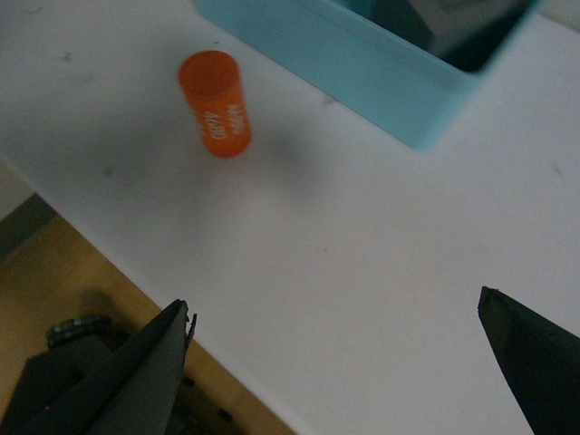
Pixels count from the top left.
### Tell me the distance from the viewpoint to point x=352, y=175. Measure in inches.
12.8 in.

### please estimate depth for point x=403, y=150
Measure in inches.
13.1 in.

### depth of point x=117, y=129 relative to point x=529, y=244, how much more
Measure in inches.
2.2 in.

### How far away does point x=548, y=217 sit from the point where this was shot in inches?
12.0 in.

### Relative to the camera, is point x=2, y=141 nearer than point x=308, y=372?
No.

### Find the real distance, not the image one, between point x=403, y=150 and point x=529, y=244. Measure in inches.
5.2 in.

